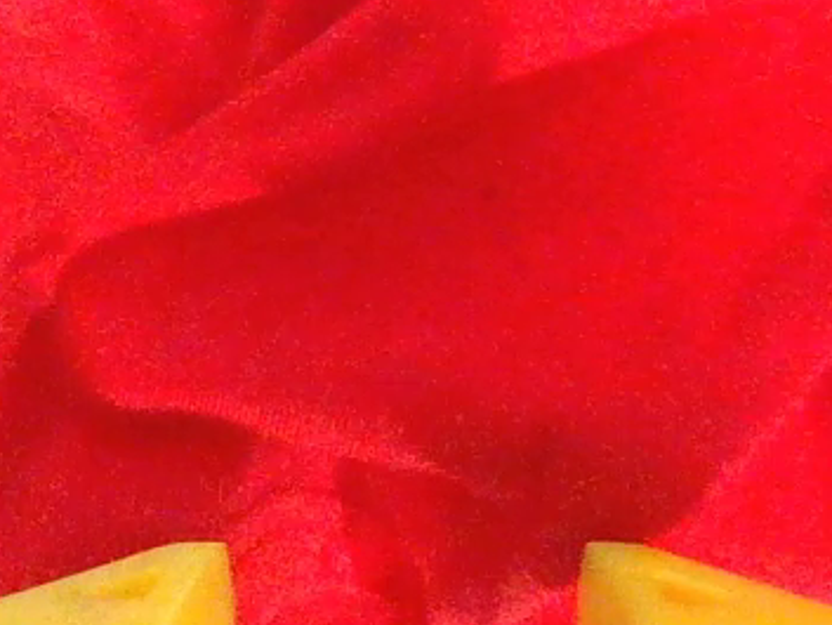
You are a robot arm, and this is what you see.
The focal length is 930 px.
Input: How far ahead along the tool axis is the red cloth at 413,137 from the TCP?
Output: around 2.7 centimeters
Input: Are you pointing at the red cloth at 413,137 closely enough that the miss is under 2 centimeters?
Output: nope
